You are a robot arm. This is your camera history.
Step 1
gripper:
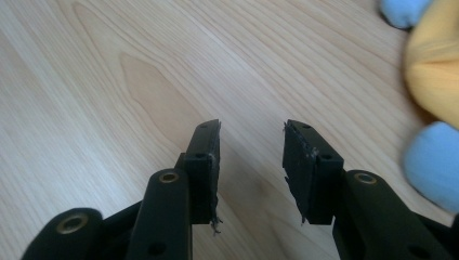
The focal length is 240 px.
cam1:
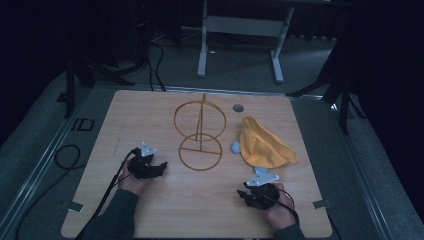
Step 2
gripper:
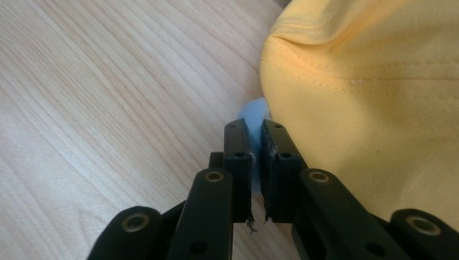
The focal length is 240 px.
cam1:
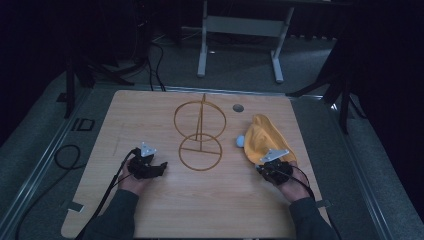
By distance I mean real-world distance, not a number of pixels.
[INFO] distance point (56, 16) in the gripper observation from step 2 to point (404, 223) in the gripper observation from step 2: 0.197 m
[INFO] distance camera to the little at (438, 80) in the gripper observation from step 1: 0.127 m
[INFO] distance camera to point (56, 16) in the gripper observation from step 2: 0.145 m
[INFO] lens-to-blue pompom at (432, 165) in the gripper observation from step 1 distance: 0.113 m
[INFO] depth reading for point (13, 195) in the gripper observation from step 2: 0.114 m
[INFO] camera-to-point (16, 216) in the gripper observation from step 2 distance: 0.112 m
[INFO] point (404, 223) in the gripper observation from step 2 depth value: 0.057 m
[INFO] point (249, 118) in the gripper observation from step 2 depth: 0.114 m
